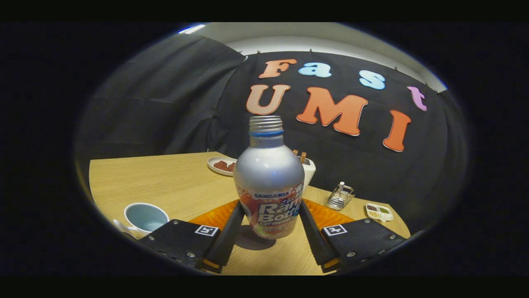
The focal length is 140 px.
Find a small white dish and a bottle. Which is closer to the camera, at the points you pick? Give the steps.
Small white dish: pixel (213, 159), depth ≈ 63.0 cm
Bottle: pixel (269, 173), depth ≈ 9.5 cm
Compare the depths: 9.5 < 63.0
Closer: bottle
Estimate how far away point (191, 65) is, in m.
0.598
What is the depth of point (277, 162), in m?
0.099
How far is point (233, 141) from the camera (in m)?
0.983
